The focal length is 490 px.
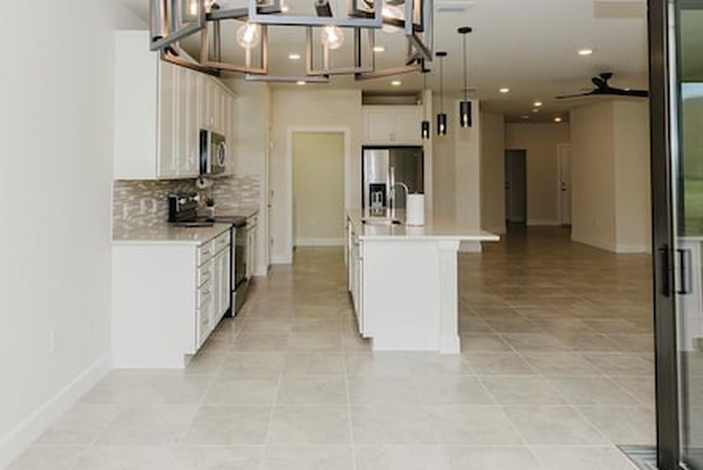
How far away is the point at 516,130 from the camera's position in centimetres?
1311

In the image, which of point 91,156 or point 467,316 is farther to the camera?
point 467,316

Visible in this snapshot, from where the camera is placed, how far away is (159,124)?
3272mm

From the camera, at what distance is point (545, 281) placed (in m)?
6.47

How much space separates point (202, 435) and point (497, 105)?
8.99 m

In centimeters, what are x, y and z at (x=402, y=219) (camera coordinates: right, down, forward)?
(52, -17, 528)

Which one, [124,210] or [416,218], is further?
[416,218]

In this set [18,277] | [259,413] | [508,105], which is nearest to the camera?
[18,277]

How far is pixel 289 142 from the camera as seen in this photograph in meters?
7.32

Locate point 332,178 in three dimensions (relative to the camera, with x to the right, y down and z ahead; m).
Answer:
(-0.41, -1.15, 9.83)

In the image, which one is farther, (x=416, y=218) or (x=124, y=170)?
(x=416, y=218)

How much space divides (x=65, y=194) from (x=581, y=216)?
962cm

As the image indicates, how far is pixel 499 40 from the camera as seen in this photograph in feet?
16.0

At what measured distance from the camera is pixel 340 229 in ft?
32.3

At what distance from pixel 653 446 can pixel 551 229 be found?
1099 cm

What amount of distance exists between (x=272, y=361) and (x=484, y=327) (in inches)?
77.8

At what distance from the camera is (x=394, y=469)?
2202 mm

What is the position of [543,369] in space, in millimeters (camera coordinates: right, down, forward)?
(1272, 895, 3506)

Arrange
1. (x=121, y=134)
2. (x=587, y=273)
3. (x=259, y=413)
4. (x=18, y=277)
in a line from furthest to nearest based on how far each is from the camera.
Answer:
(x=587, y=273) → (x=121, y=134) → (x=259, y=413) → (x=18, y=277)

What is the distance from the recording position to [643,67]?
6.49 m

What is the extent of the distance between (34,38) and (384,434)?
263 centimetres

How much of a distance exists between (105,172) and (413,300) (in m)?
2.40

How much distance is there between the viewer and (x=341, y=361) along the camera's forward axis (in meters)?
3.53
